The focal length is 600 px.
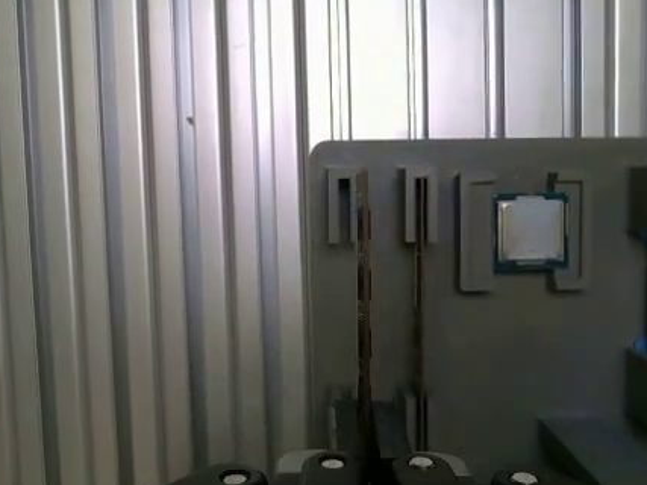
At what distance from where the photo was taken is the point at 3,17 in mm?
299

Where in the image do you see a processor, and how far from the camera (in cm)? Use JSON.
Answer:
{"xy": [532, 231], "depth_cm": 28.8}

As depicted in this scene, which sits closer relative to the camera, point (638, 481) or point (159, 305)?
point (638, 481)

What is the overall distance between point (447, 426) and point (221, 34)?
23.0cm

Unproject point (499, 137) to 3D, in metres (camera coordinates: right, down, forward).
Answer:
(0.089, -0.053, 0.302)

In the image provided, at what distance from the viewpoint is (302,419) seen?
31.4cm

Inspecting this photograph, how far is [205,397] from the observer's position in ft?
1.03

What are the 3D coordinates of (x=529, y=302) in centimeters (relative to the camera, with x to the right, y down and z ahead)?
(10.4, 3.0, 30.3)

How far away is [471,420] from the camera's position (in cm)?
30.8

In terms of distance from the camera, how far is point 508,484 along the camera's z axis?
103 mm

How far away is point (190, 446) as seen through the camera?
31.5 cm

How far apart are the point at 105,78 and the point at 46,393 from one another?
0.548 feet

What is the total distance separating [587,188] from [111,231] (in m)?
0.24

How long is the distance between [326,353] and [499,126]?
0.474ft

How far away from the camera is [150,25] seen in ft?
0.98

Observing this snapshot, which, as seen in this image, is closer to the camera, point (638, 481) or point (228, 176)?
point (638, 481)

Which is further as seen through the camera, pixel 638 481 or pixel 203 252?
pixel 203 252

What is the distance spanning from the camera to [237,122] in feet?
0.99

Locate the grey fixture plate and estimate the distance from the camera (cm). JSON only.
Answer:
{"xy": [502, 349], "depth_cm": 30.5}
